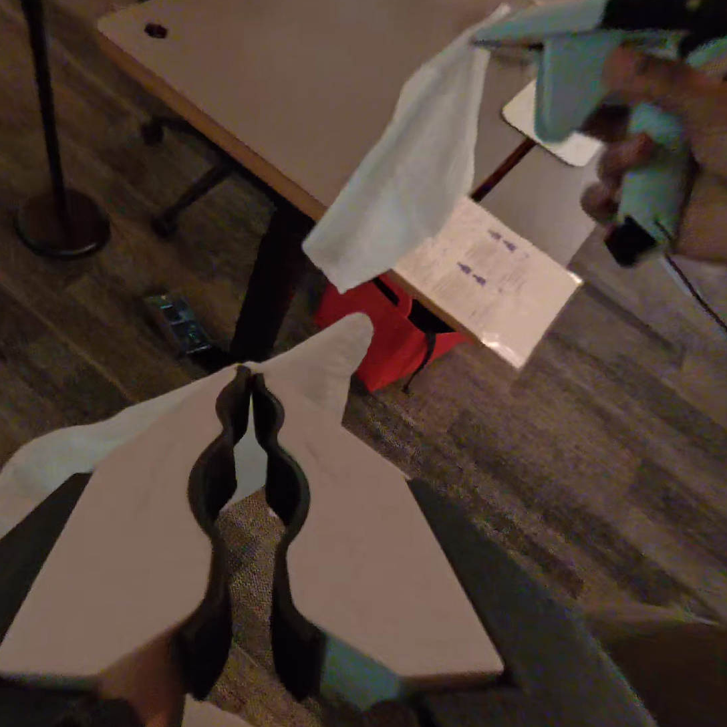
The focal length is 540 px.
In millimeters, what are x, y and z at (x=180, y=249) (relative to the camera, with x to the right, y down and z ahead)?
(-547, -326, 1542)

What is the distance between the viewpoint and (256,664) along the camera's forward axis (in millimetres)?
1028

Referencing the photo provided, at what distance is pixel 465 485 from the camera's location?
146.9 cm

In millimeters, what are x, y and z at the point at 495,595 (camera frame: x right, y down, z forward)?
(17, 33, 76)

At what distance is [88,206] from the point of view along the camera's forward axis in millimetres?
1468

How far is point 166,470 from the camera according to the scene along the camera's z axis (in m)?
0.090

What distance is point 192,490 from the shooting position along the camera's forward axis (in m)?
0.086

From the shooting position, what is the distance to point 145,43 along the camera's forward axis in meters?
0.821

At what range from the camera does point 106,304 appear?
1351 millimetres

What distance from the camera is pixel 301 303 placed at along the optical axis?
159.0 centimetres

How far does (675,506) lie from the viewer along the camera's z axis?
1702 millimetres

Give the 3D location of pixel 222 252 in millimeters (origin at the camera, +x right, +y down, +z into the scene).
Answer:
(-433, -323, 1596)
